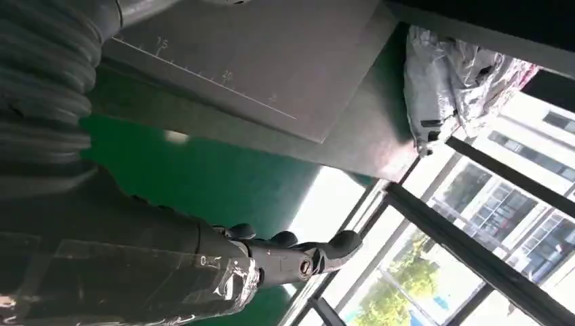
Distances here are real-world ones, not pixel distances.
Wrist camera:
the spot at pixel column 516, row 32–the spot at pixel column 106, row 62 distance:
0.266 meters
depth reading for the spot at pixel column 519, row 27:
0.198 meters
the spot at pixel column 533, row 284 depth (from camera):
1.970 meters
depth of the spot at pixel column 520, row 29:
0.198 meters
